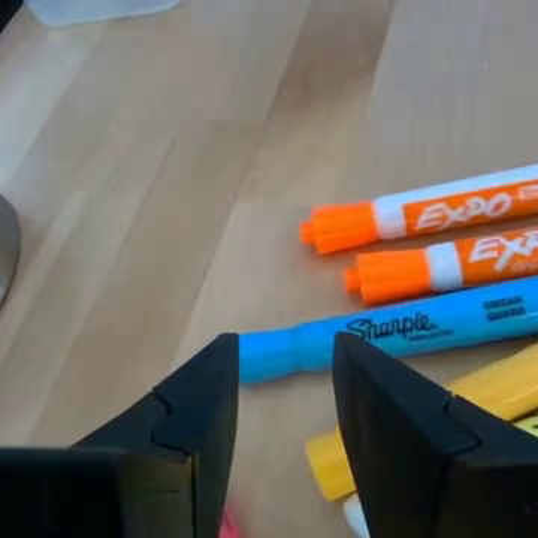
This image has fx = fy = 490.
The along-axis distance from the fingertips to the blue marker at (417, 325) works out to 0.047 metres.
The off-center distance of the blue marker at (417, 325) from the gripper centerline is 0.046 metres to the right.
